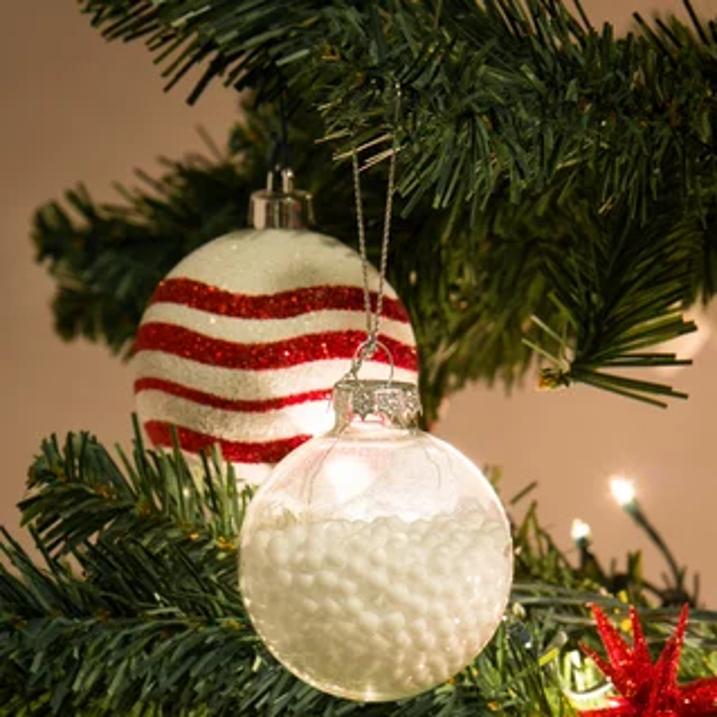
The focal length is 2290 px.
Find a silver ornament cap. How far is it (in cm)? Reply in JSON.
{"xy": [376, 401], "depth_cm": 51.4}
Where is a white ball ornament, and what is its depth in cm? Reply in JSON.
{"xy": [376, 554], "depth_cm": 48.7}
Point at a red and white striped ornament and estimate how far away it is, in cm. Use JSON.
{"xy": [257, 340], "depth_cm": 56.9}
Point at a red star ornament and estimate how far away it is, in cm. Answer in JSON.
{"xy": [657, 706], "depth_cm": 52.5}
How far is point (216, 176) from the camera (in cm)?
69.0
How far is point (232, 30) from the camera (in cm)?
50.6
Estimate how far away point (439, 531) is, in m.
0.492
